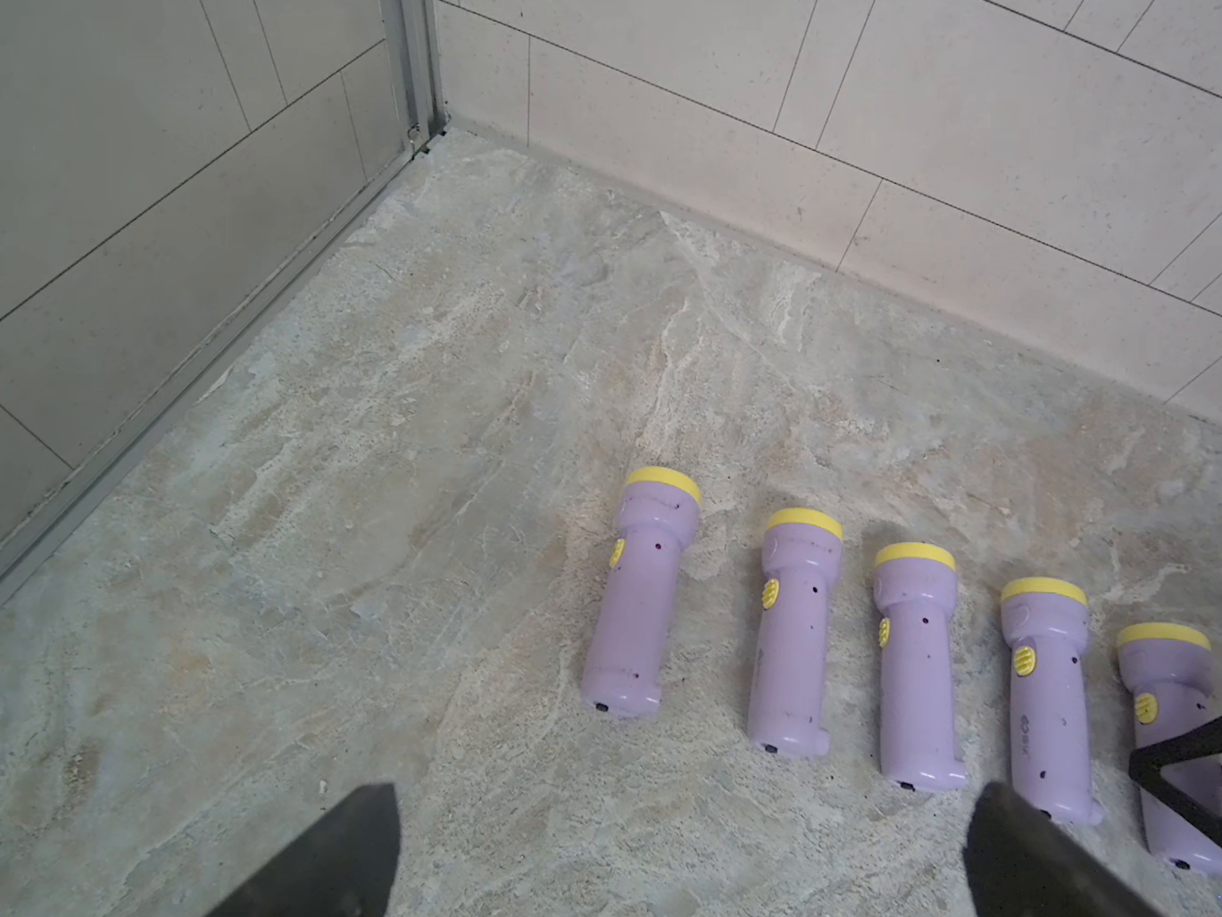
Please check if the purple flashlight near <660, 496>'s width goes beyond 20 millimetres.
yes

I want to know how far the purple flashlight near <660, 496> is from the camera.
Roughly 32.1 centimetres.

